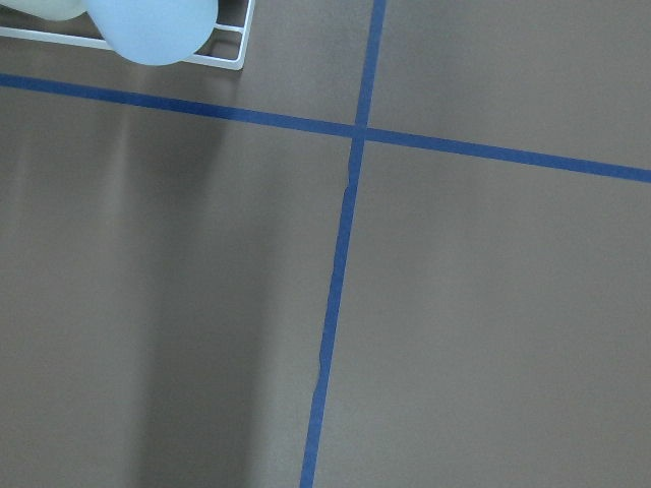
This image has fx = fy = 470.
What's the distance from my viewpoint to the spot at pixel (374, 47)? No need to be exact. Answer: 0.37 m
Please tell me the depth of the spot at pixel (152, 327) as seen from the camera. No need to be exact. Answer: 0.36 m
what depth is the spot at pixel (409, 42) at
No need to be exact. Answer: 0.37 m
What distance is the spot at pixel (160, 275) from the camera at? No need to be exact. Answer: 0.36 m
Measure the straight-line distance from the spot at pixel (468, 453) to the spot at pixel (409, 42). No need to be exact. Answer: 0.32 m
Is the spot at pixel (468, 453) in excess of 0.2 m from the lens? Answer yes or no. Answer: yes
